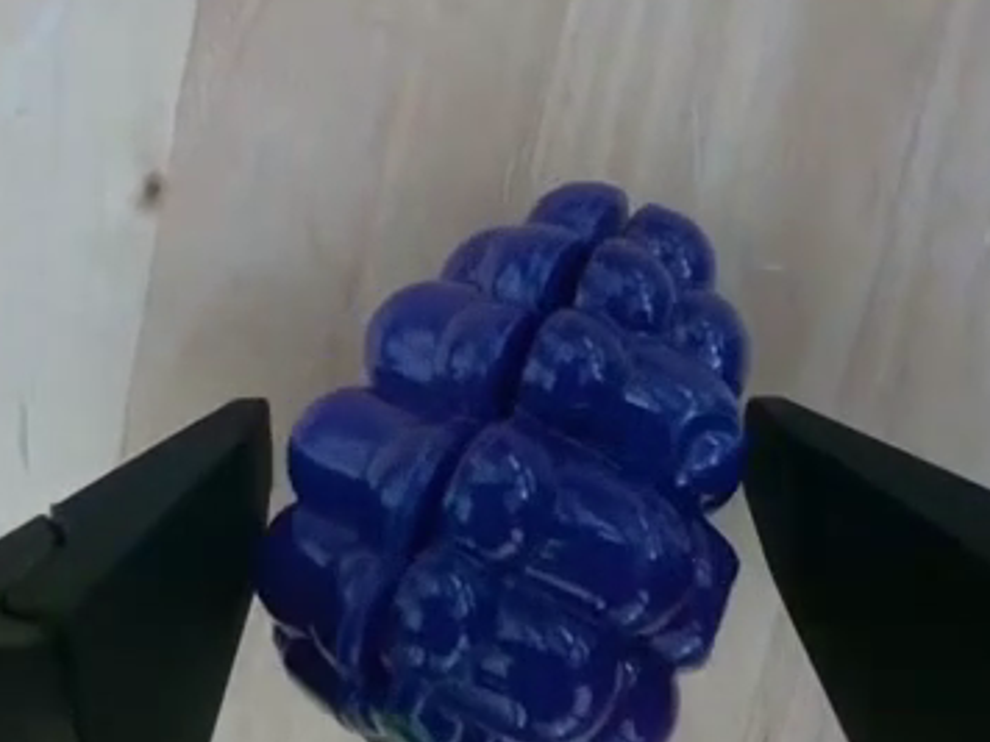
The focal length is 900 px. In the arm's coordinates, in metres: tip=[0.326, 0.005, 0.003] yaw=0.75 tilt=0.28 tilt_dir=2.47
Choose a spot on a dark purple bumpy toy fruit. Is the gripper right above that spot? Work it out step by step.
Dark purple bumpy toy fruit: at (510, 501)
Where the gripper would land: (516, 446)
Gap right in the image ~ -0.001 m
Gap up in the image ~ 0.001 m
Image right, in the arm's axes = (cos(yaw), sin(yaw)) = (cos(0.75), sin(0.75)) = (0.732, 0.682)
Image up, in the arm's axes = (-sin(yaw), cos(yaw)) = (-0.682, 0.732)
Move = gap right * image right + gap up * image up = -0.001 * (0.732, 0.682) + 0.001 * (-0.682, 0.732) = (-0.001, 0.000) m
Goal = tip + move = (0.326, 0.005) + (-0.001, 0.000) = (0.325, 0.005) m
Length of the move = sqrt((-0.001)**2 + 0.000**2) = 0.001 m
Lined up (within 0.02 m)? 0.001 < 0.02, so yes
